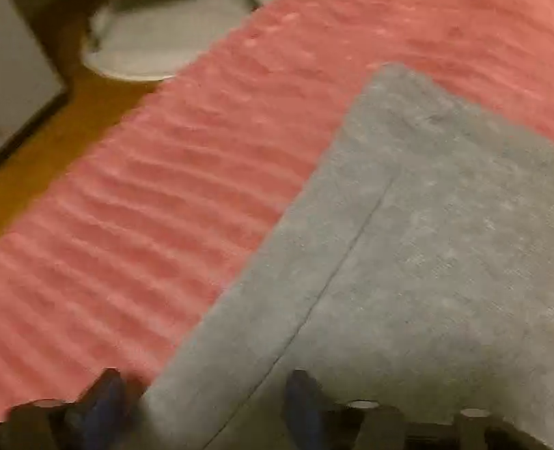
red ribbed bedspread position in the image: (x=128, y=207)
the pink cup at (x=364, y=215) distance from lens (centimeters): Not in view.
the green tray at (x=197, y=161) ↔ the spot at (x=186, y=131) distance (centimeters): Not in view.
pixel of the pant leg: (x=503, y=276)
